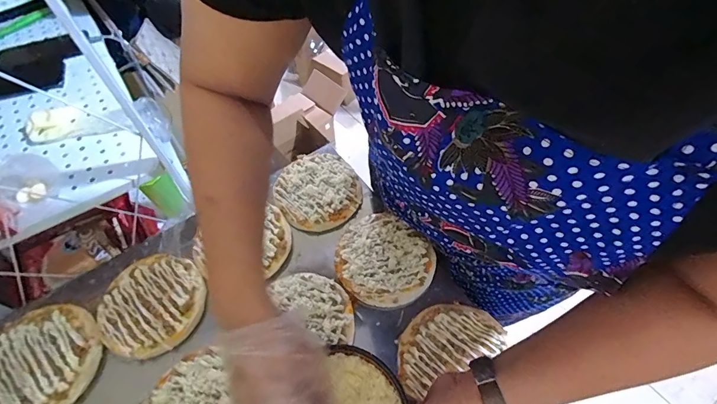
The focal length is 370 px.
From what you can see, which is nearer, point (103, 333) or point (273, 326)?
point (273, 326)

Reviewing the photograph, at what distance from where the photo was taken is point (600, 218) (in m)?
0.21

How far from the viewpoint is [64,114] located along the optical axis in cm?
61.9

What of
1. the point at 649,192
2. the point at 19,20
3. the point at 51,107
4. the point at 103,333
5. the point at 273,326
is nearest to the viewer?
the point at 649,192

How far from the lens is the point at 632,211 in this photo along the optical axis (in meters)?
0.20

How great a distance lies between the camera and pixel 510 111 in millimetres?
197

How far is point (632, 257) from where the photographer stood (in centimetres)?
23.2

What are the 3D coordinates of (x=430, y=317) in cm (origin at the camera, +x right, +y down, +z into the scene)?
(10.0, 16.0, 51.9)

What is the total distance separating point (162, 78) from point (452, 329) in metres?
0.89

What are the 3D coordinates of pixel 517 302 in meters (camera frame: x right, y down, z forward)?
(0.237, 0.150, 0.555)

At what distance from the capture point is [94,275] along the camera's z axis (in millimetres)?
603

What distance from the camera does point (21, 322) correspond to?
51.9 cm

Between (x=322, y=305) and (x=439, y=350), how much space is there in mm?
169

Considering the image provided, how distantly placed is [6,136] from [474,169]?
2.449 ft

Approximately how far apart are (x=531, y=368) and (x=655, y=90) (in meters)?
0.26

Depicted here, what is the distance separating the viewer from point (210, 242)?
31.5cm

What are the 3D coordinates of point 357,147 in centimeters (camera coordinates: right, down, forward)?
(-0.4, -27.7, 188.8)

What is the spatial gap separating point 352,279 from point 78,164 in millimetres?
448

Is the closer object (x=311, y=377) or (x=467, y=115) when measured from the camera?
(x=467, y=115)

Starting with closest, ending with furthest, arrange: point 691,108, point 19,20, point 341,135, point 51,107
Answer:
point 691,108
point 51,107
point 19,20
point 341,135

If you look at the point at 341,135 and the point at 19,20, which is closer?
the point at 19,20

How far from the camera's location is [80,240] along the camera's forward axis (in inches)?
27.33

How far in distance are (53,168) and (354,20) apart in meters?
0.55
